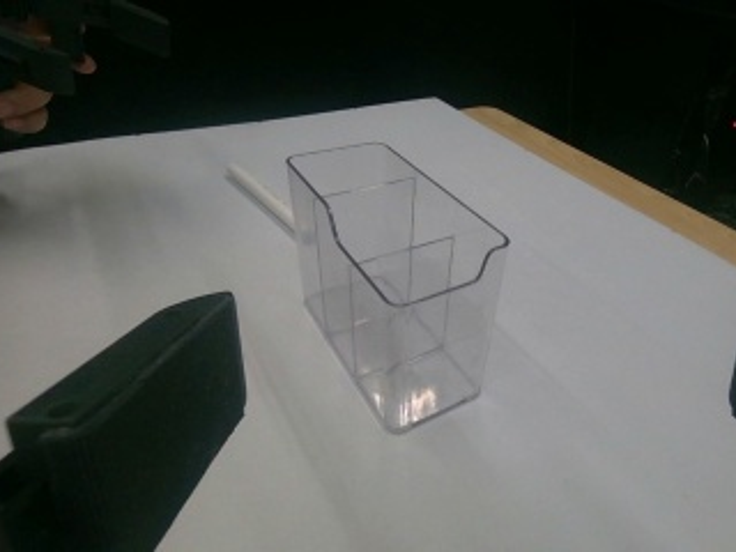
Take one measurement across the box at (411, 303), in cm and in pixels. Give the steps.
Physical size ≈ 15.7 cm
Opposite edges: (389, 149), (428, 420)
Size in the image = √((428 − 389)² + (420 − 149)²) = 274 px
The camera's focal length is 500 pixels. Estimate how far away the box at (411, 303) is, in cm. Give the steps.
Depth = focal length × physical size / size in the image = 500 × 15.7 / 274 = 28.6 cm
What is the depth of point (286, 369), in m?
0.287
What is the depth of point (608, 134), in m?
1.701
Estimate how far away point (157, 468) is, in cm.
6.3
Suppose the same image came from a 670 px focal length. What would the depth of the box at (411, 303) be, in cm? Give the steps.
Depth = focal length × physical size / size in the image = 670 × 15.7 / 274 = 38.4 cm
